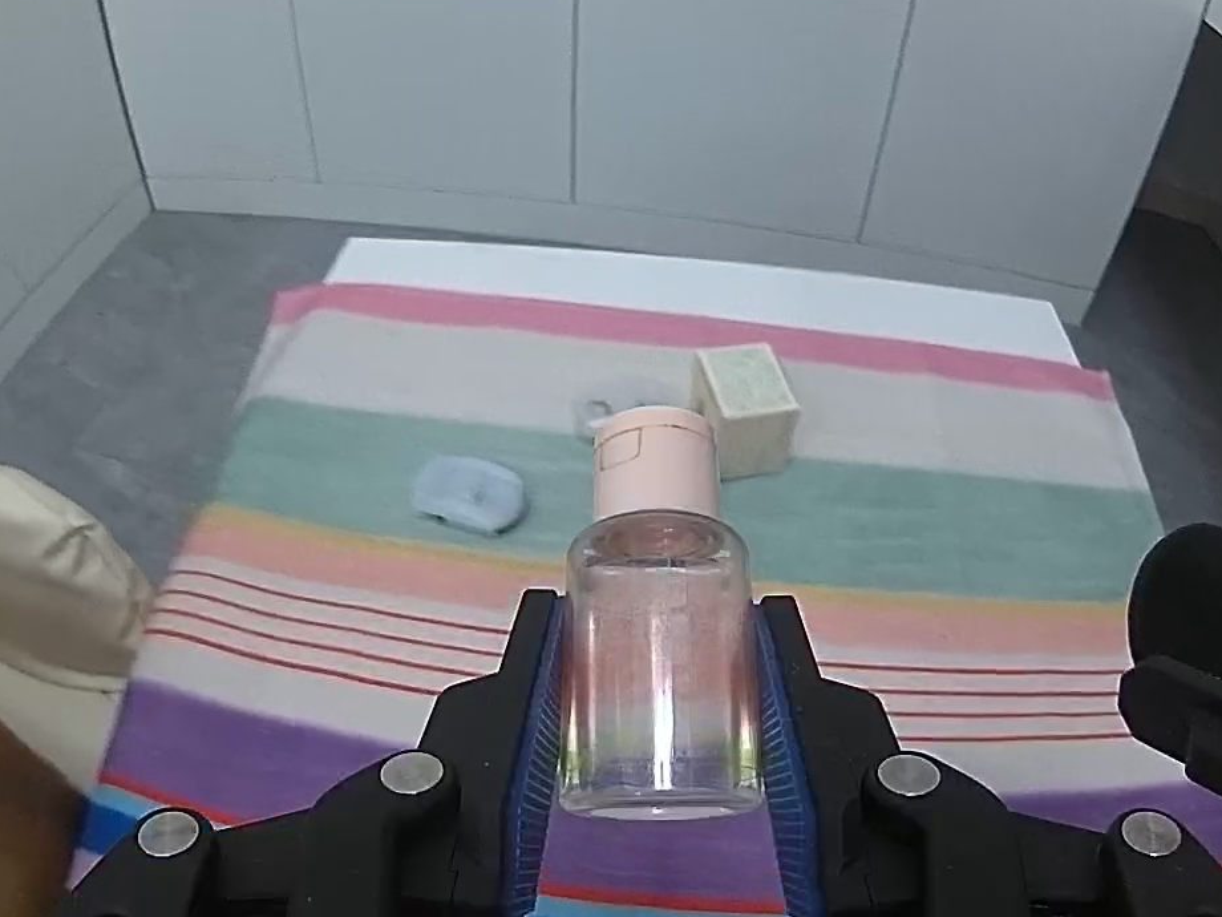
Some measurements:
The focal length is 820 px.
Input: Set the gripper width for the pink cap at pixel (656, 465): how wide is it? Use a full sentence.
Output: The pink cap at pixel (656, 465) has a width of 0.018 m.
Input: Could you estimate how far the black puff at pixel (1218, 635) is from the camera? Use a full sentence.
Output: The distance from the camera to the black puff at pixel (1218, 635) is 0.134 m.
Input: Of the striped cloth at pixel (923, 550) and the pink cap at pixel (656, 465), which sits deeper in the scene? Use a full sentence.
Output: Ranking the striped cloth at pixel (923, 550) and the pink cap at pixel (656, 465) by depth, the farther comes out as the striped cloth.
